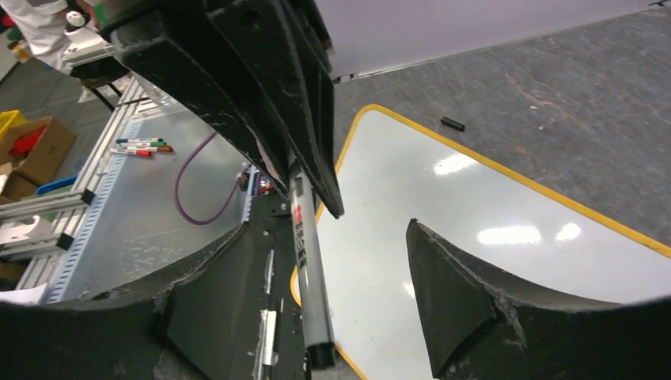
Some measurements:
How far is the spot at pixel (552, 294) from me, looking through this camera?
7.5cm from the camera.
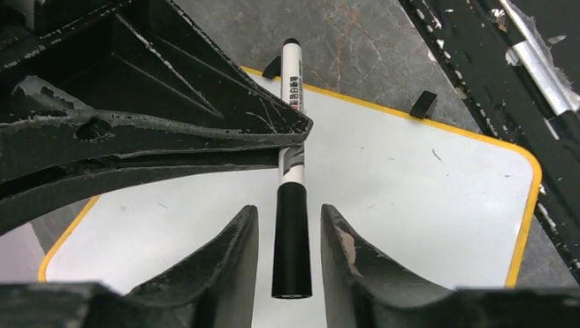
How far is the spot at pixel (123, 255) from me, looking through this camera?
31.9cm from the camera.
